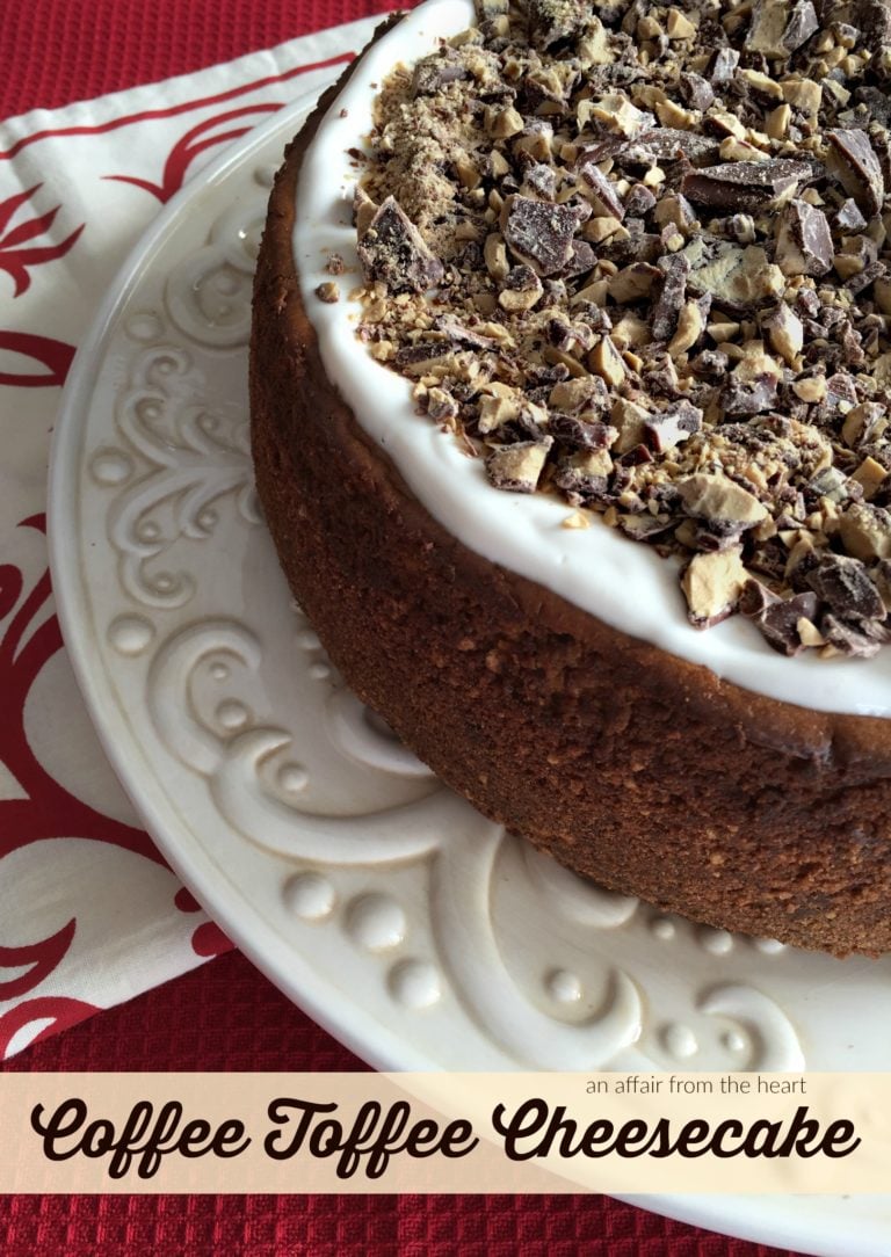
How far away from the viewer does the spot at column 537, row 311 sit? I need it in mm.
384 millimetres
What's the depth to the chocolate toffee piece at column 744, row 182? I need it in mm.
402 millimetres
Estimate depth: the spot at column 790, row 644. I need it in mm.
339 millimetres
